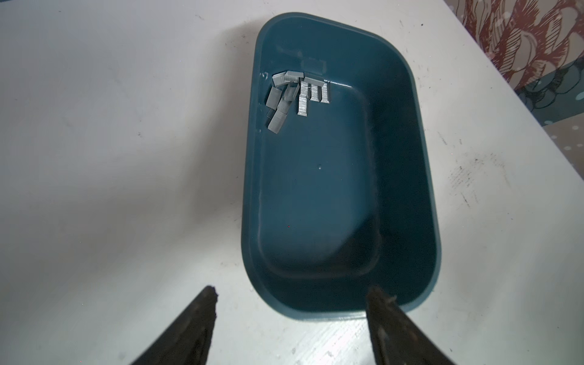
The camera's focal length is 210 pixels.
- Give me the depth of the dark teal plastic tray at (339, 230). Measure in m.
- Maybe 0.219 meters.
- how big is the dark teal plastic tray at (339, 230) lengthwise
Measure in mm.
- 245 millimeters end to end.
